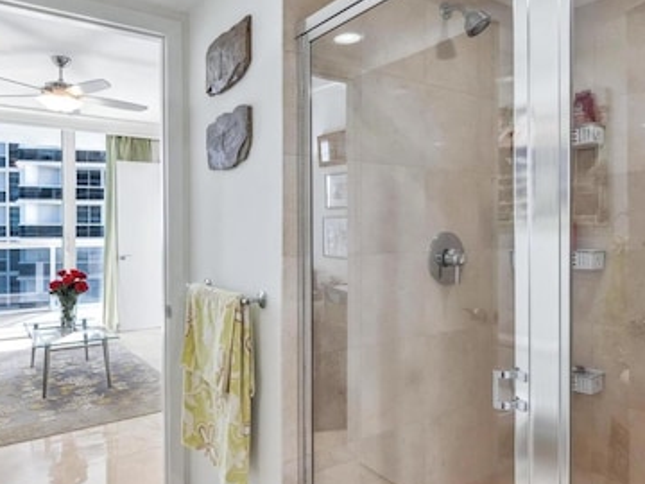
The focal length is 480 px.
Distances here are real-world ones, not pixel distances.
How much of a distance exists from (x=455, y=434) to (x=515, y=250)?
0.70m

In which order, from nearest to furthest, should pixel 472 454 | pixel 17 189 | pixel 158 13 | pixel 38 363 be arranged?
1. pixel 472 454
2. pixel 158 13
3. pixel 38 363
4. pixel 17 189

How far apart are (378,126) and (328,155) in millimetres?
188

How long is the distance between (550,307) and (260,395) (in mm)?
1055

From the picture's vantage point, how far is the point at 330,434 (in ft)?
5.33

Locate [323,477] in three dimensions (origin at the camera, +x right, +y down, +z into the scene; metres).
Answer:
(0.00, 0.78, 1.62)

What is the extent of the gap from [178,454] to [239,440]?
66 cm

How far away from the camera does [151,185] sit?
564 centimetres

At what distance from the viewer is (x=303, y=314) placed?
160 centimetres

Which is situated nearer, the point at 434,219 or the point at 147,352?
the point at 434,219

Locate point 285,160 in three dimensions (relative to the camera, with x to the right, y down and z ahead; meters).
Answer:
(-0.13, -0.27, 1.55)

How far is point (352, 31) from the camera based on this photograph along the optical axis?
1.48m

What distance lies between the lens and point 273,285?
62.7 inches

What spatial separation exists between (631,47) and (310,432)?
1.41m

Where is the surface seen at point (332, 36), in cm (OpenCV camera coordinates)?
(3, -65, 151)

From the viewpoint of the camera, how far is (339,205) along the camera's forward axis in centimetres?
158

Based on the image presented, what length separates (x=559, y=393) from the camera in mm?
984

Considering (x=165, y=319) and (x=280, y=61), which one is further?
(x=165, y=319)

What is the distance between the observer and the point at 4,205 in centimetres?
505

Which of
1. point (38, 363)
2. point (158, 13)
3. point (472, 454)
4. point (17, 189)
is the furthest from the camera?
point (17, 189)

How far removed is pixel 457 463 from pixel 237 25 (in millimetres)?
1649

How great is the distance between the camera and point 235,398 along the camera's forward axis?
1640 mm

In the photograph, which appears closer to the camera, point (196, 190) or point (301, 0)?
point (301, 0)
